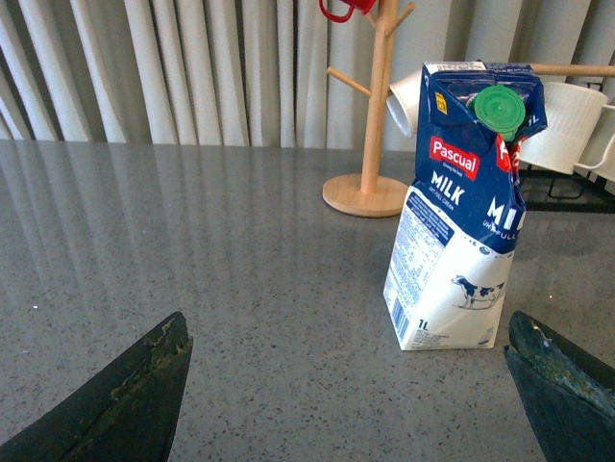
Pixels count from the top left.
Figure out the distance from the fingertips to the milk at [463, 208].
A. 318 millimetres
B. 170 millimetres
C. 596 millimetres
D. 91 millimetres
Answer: B. 170 millimetres
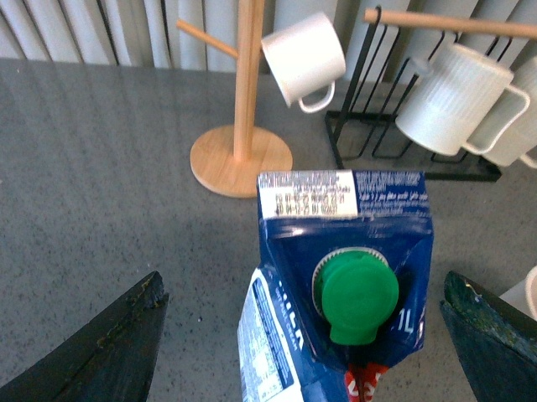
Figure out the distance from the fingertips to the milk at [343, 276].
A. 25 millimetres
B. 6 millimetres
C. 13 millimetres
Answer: A. 25 millimetres
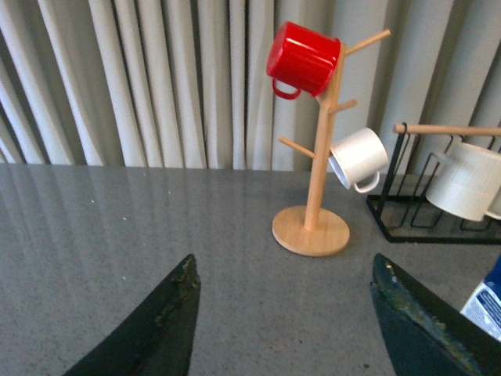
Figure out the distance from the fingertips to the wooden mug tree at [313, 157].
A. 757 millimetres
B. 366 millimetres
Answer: B. 366 millimetres
